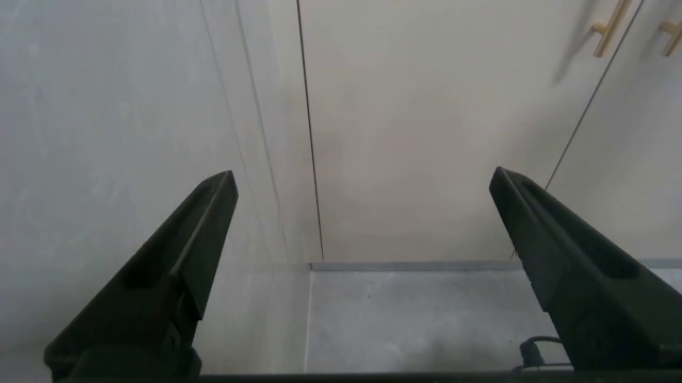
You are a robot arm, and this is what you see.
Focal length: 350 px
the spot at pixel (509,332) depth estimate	71cm
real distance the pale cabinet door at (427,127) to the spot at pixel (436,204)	16cm
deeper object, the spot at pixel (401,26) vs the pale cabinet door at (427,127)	The pale cabinet door at (427,127)
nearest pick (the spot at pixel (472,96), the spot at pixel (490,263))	The spot at pixel (472,96)
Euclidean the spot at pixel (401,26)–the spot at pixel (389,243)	39cm
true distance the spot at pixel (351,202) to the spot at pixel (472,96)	24cm
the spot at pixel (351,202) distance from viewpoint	57cm
